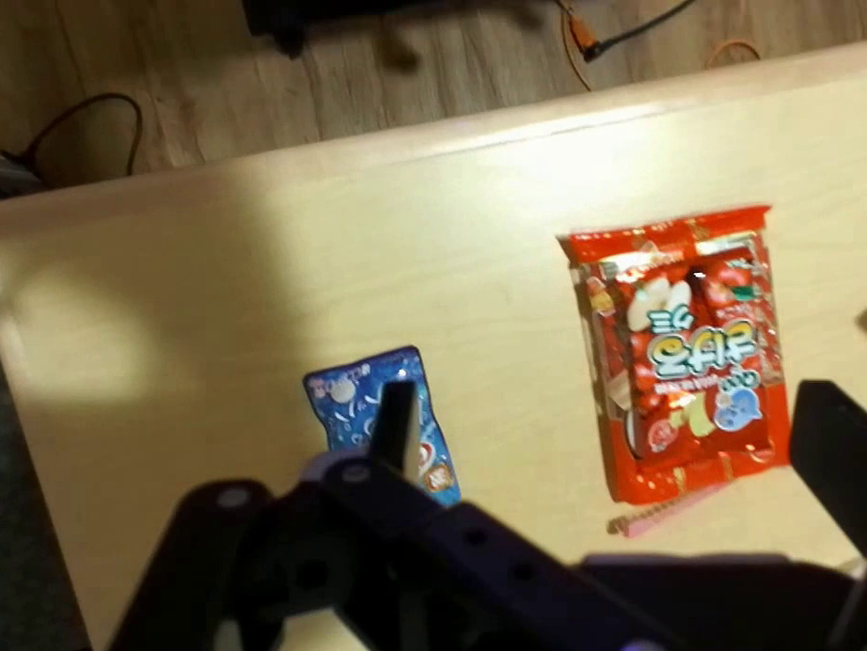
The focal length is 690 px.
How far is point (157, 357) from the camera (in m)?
0.47
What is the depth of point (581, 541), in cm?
52.2
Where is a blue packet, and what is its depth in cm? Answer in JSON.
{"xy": [340, 387], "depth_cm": 48.4}
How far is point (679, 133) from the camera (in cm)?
50.0
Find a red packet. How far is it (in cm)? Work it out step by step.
Pixel: (675, 280)
Endpoints: (664, 222), (703, 487)
Apparent size = √((703 - 664)² + (487 - 222)²) = 268 px
Real size ≈ 19.7 cm
Depth = focal length × real size / apparent size = 690 × 19.7 / 268 = 50.7 cm
